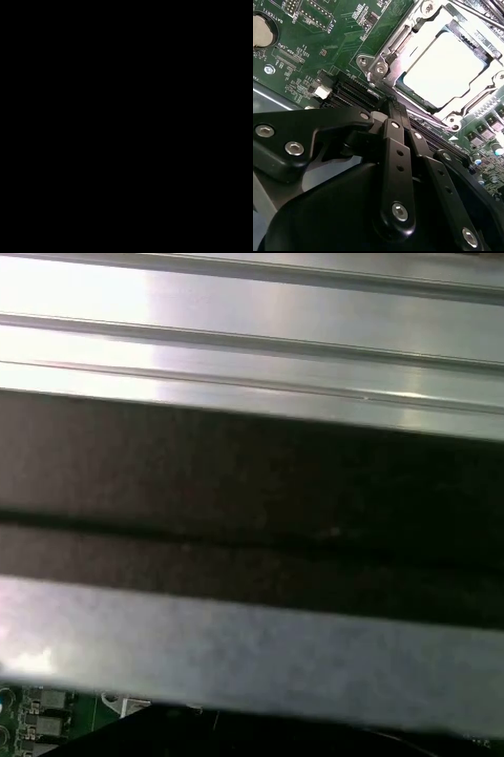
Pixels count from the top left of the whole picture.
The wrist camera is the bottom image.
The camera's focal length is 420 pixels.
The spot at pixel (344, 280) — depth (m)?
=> 0.210m.
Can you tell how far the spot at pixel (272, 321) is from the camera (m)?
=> 0.206m.
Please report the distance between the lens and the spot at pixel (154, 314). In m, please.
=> 0.205m.
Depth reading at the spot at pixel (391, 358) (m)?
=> 0.206m.
